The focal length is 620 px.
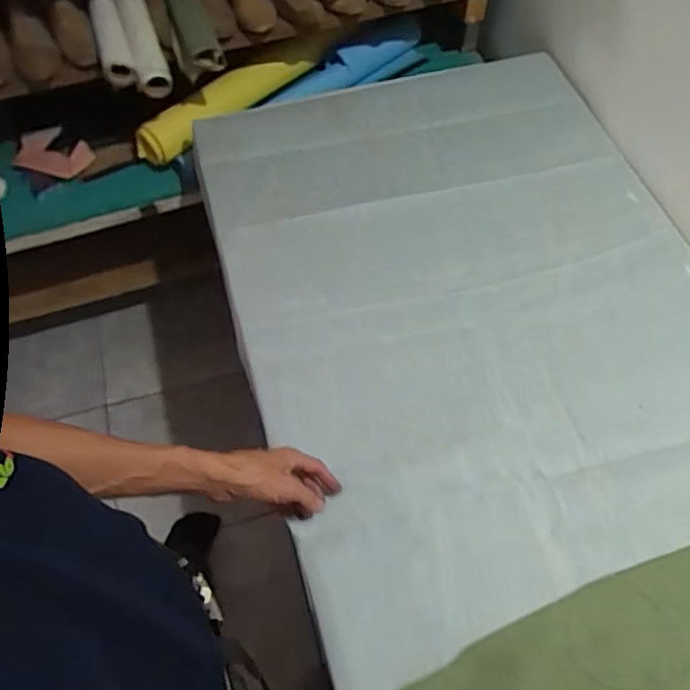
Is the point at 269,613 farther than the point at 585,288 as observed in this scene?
Yes

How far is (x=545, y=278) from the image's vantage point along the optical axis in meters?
0.939

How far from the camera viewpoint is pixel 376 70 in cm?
139.7

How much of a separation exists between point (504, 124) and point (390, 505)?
0.720m

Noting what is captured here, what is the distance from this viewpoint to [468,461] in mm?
799

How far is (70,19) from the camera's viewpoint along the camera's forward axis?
1.096m

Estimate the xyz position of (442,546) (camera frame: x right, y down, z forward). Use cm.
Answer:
(11.7, 24.2, 74.7)

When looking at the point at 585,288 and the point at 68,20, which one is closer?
the point at 585,288

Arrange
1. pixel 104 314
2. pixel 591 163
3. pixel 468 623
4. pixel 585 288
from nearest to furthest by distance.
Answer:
pixel 468 623 < pixel 585 288 < pixel 591 163 < pixel 104 314

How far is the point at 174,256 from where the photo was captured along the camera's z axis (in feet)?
5.814

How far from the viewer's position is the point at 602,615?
0.701 m

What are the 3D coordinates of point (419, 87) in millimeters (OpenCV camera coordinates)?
(140, -483, 1174)

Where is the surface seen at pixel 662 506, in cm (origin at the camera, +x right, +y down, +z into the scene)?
(38.7, 19.7, 76.0)

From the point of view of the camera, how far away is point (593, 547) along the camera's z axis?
738 millimetres

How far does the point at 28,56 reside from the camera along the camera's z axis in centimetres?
108.8

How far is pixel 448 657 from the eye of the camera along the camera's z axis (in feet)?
2.238

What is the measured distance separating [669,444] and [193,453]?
59.6cm

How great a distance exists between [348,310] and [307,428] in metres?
0.190

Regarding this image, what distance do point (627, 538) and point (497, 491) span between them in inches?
6.17

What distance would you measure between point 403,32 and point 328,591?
1.199 meters

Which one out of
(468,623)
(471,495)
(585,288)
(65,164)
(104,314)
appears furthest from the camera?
(104,314)

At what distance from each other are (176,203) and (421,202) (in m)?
0.529

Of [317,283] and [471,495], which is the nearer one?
[471,495]
